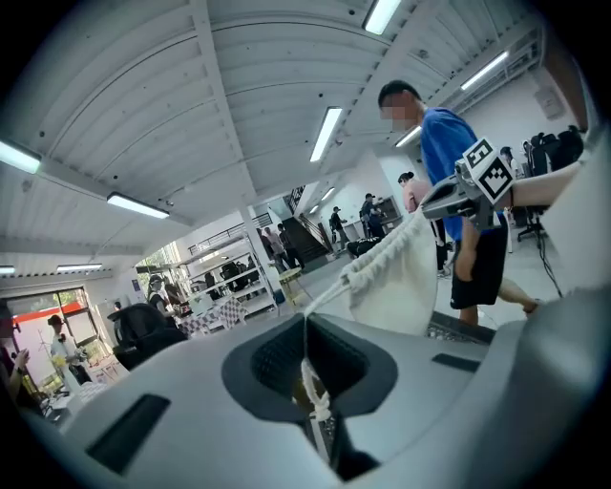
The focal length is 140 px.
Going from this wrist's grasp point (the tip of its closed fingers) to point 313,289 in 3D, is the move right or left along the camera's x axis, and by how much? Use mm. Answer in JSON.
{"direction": "right", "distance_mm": 221}

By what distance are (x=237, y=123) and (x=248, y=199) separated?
2.262 m

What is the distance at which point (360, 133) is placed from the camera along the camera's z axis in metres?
2.677

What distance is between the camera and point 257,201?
12.019 ft

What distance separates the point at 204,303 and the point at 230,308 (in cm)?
40.5

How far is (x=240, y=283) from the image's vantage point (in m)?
3.687

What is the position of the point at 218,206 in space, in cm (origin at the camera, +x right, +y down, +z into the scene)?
(-224.0, -94.3, 337.4)

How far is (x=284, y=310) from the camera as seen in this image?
9.241ft

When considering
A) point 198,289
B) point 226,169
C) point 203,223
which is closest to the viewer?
point 226,169

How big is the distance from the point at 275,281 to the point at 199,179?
2767mm

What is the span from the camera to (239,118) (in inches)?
55.38

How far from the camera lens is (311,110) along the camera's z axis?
5.637ft

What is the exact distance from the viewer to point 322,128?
1707mm

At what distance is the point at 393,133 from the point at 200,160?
4.573 m

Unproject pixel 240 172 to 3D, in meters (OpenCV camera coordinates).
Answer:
(-1.253, -1.385, 2.523)

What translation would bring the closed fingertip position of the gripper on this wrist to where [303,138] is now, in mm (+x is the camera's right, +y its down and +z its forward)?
(-25, -2002, 2213)

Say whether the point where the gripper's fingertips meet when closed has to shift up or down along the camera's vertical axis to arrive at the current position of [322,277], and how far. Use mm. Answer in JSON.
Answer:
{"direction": "down", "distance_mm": 915}

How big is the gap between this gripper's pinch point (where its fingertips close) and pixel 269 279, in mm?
3623

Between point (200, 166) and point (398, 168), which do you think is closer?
point (200, 166)

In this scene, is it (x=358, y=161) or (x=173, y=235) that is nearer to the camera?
(x=173, y=235)

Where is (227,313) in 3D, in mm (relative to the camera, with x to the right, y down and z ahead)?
(-1123, 1047, 1848)

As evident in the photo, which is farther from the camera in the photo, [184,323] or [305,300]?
[305,300]

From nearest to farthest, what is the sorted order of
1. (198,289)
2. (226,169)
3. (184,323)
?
(184,323)
(226,169)
(198,289)

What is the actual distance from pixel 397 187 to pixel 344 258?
2.512 meters

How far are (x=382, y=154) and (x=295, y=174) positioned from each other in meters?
2.526

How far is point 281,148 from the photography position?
7.771ft

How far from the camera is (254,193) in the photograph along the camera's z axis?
3.407 meters
